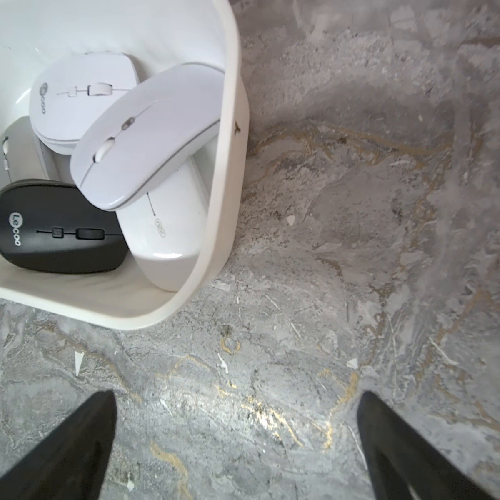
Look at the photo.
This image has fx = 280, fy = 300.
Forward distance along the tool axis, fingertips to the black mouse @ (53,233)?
About 10.7 centimeters.

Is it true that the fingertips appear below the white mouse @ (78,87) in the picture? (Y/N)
Y.

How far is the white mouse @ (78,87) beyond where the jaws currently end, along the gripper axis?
15.4 centimeters ahead.

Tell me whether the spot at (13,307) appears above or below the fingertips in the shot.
The spot at (13,307) appears above the fingertips in the shot.

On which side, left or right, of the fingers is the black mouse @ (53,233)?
Left!

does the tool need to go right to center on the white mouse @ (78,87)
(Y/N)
N

